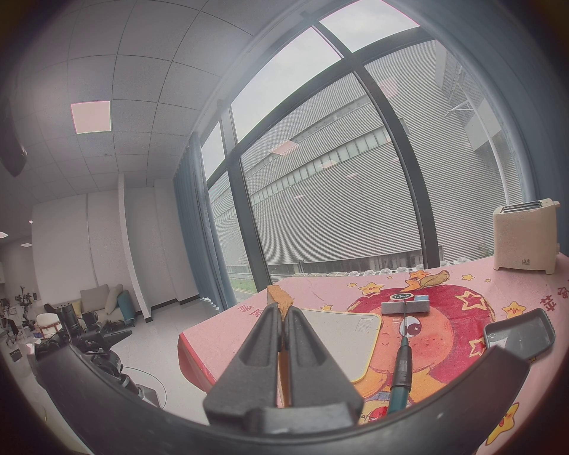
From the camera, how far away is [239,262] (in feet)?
6.230

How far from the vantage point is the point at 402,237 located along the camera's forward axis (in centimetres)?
75.2

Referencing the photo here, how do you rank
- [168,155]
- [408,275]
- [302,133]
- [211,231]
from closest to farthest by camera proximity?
[408,275], [302,133], [211,231], [168,155]

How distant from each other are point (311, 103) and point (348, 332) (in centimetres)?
136.5

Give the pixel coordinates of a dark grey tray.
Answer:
[520,334]

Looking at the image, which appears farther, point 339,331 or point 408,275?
point 408,275

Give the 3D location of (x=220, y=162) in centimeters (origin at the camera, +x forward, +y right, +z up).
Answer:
(186.6, -82.8, 85.0)

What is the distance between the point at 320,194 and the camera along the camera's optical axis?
107.8 centimetres

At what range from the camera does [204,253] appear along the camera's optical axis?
1950mm

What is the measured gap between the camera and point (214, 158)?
196.6 cm

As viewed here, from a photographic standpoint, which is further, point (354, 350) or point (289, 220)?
point (289, 220)

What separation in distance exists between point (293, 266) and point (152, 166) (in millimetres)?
3233

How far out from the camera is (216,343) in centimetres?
34.7

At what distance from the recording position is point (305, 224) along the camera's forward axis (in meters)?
1.206

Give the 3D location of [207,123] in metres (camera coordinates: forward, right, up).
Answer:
(1.941, -1.168, 1.595)

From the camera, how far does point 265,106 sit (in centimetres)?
129.1

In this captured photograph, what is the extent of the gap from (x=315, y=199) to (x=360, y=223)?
0.367m

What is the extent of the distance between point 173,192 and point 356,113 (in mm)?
3732
